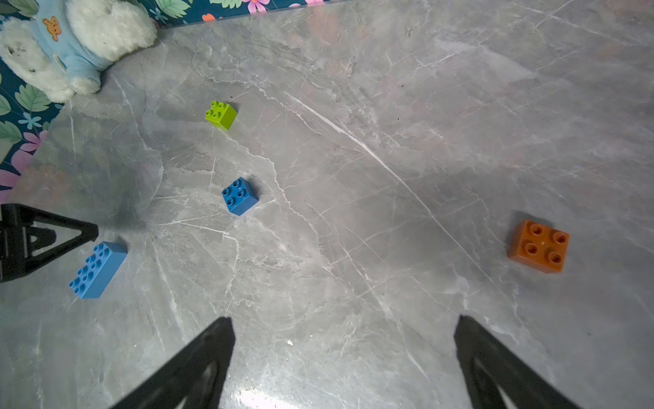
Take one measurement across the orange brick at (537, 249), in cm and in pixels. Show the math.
Physical span ≈ 3.5 cm
Opposite edges: (532, 267), (546, 226)
Span in the image = √((546 − 532)² + (267 − 226)²) = 43 px
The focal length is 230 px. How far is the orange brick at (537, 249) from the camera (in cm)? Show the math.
Depth = focal length × physical span / span in the image = 230 × 3.5 / 43 = 18.7 cm
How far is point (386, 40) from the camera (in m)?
0.333
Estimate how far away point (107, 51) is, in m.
0.480
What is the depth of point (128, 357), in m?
0.276
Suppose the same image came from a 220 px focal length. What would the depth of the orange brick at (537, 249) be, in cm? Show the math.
Depth = focal length × physical span / span in the image = 220 × 3.5 / 43 = 17.9 cm
